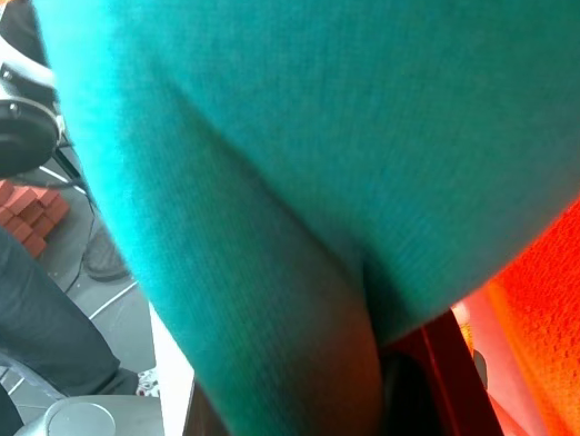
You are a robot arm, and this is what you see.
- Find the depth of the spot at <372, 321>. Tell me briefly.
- The camera depth at the spot at <372, 321> is 6.3 cm.
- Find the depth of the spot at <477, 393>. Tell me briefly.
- The camera depth at the spot at <477, 393> is 6.2 cm.
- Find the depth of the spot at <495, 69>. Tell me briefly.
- The camera depth at the spot at <495, 69> is 5.0 cm.
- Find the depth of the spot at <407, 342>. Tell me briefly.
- The camera depth at the spot at <407, 342> is 6.4 cm.
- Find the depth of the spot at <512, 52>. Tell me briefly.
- The camera depth at the spot at <512, 52> is 5.0 cm.
